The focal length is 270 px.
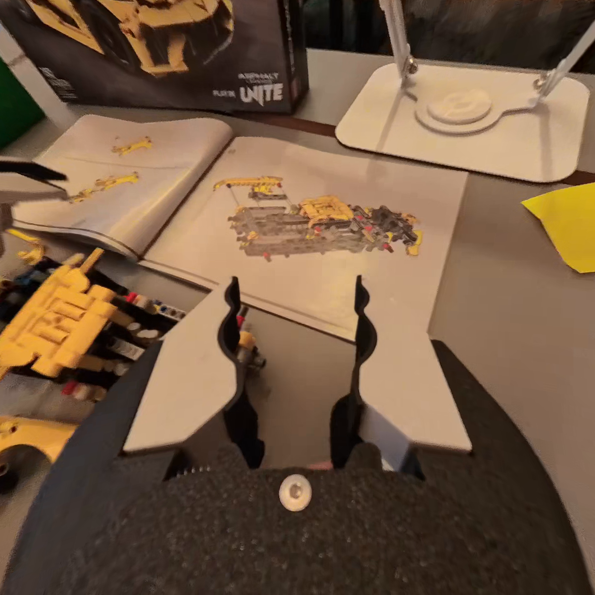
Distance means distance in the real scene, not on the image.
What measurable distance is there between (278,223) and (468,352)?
0.188m

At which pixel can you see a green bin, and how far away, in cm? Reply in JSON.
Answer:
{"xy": [0, 96], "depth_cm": 38.0}

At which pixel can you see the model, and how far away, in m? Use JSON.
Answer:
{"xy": [56, 326], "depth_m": 0.162}

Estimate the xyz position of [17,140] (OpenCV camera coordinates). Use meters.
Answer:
(-0.409, -0.229, 0.410)

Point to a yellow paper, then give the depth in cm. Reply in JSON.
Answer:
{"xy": [585, 225], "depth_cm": 21.0}

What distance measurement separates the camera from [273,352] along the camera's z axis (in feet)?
0.662

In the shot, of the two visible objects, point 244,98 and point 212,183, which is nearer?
point 212,183

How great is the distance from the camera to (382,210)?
248mm

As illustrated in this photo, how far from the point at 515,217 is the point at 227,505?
0.932 ft

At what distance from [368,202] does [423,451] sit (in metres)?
0.234

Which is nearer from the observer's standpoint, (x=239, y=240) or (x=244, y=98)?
(x=239, y=240)

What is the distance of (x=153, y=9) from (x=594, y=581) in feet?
1.806

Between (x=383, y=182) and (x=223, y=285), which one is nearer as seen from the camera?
(x=223, y=285)

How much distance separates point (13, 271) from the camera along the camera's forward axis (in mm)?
284

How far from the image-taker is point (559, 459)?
14.7cm

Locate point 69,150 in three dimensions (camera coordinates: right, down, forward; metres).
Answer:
(-0.304, -0.196, 0.373)

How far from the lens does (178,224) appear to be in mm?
273

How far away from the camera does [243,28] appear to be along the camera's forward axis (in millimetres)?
281

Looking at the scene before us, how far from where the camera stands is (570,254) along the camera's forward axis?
202 mm

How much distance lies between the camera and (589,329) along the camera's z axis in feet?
0.579
